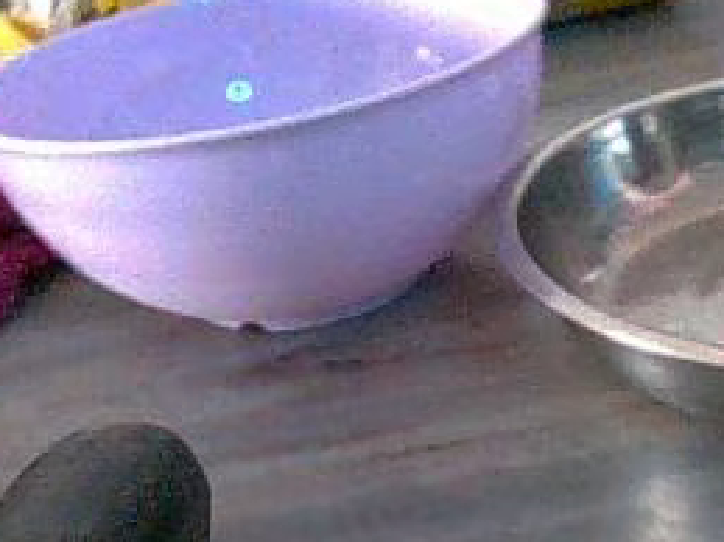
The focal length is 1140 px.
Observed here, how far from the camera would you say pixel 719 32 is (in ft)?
1.417

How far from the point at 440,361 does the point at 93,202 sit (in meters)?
0.079

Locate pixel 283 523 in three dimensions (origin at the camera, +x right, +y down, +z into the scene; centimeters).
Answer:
(-1.5, 4.8, 21.2)

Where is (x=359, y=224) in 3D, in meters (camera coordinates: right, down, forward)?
(0.000, -0.009, 0.227)

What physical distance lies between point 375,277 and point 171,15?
123 mm

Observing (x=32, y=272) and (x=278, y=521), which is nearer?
(x=278, y=521)

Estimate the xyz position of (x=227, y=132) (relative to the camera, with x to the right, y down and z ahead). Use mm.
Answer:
(-24, -24, 215)

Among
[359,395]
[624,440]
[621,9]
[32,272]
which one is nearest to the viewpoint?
[624,440]

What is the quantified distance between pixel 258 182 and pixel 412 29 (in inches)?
4.38

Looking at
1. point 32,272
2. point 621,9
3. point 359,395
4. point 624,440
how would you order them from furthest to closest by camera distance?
point 621,9 > point 32,272 > point 359,395 > point 624,440

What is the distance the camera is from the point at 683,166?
10.55 inches

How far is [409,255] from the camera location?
0.239 metres

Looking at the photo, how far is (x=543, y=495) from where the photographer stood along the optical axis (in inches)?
7.97

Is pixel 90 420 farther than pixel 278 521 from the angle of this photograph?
Yes

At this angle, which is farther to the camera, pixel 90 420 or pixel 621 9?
pixel 621 9

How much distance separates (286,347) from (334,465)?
5.1 centimetres

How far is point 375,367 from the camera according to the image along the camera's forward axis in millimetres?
255

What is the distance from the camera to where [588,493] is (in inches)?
7.88

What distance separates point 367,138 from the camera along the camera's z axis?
0.216 meters

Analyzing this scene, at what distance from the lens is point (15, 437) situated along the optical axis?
0.867 feet

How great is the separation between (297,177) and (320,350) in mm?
59

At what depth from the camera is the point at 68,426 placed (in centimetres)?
26.3

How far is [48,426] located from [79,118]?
0.251ft
